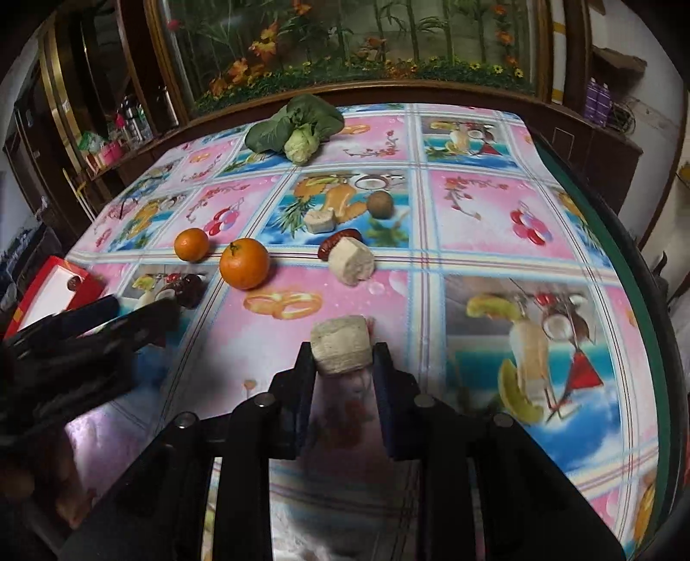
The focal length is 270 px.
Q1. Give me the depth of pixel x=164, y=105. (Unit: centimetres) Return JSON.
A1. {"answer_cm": 102.2}

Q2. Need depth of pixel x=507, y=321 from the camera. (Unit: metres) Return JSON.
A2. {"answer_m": 0.134}

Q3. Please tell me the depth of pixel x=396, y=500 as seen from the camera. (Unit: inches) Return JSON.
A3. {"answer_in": 3.4}

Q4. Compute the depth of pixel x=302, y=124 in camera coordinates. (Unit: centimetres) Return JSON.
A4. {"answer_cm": 29.1}

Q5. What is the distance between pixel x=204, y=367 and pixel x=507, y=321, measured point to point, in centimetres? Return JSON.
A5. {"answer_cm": 18.5}

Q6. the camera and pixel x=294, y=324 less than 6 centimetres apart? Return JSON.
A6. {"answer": false}

